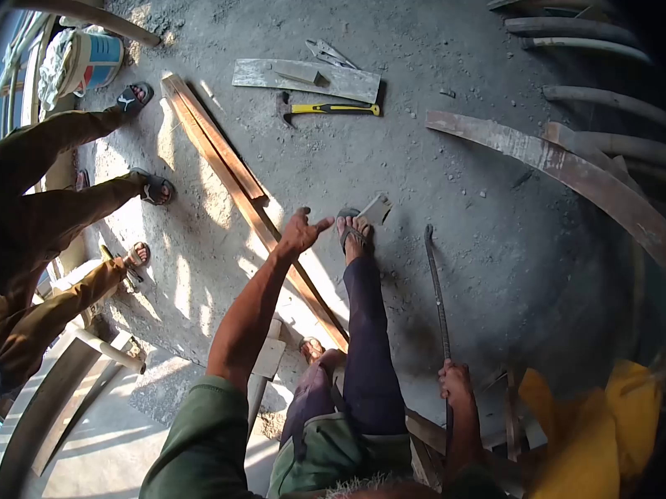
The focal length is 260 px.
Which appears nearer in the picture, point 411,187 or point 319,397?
point 319,397

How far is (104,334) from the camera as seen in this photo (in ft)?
4.05

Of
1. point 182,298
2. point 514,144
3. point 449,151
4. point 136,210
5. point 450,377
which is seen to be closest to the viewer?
point 514,144

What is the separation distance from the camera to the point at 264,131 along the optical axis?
2.526 ft

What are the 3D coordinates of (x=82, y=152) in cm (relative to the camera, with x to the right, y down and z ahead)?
(-124.0, -52.1, 74.8)

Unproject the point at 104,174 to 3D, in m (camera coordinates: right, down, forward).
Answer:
(-1.072, -0.380, 0.820)

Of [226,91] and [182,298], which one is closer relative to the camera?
[226,91]

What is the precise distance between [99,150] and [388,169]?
1294 millimetres

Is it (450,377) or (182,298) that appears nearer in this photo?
(450,377)

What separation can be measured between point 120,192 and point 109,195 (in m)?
0.07

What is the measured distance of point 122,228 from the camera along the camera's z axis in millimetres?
953

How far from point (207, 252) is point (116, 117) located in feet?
2.39

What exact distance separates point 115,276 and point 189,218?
1.636 ft

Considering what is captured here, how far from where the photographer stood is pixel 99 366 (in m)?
0.94

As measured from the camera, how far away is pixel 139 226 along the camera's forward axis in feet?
3.10

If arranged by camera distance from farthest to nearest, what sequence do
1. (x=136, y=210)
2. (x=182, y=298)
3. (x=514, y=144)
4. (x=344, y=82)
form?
(x=182, y=298), (x=136, y=210), (x=344, y=82), (x=514, y=144)

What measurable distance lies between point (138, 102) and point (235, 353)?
101.5 centimetres

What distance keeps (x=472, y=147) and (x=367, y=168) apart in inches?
15.30

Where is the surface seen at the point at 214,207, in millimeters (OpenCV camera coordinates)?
(-442, -163, 887)

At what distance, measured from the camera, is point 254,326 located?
36.1 centimetres

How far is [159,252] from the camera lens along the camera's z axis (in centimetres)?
99.9

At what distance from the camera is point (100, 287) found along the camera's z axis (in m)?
0.78

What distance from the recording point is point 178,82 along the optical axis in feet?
2.08
